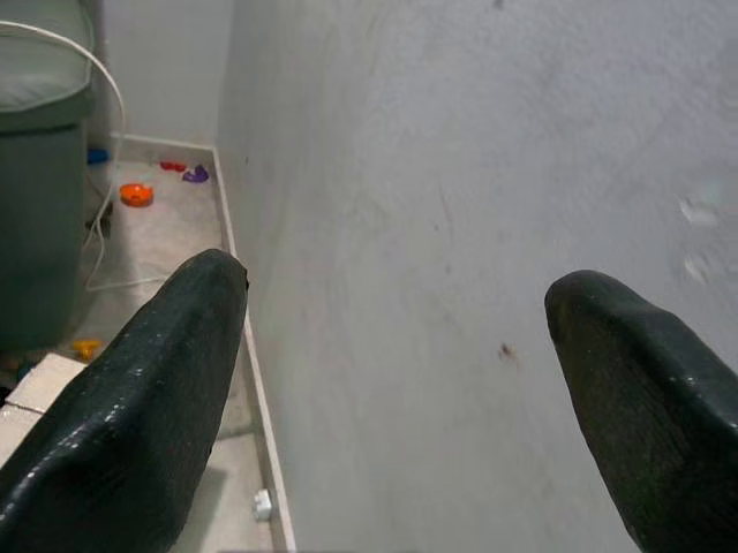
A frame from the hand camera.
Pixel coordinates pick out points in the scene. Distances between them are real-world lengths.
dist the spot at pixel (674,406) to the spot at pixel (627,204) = 22 centimetres
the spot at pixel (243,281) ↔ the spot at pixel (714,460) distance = 8 centimetres
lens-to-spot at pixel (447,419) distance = 38 centimetres
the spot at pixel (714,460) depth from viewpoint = 6 centimetres
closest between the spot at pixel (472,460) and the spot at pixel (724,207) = the spot at pixel (724,207)
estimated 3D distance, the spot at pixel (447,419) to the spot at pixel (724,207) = 24 centimetres
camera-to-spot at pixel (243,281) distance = 10 centimetres
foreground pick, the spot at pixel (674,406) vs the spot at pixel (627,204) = the spot at pixel (674,406)
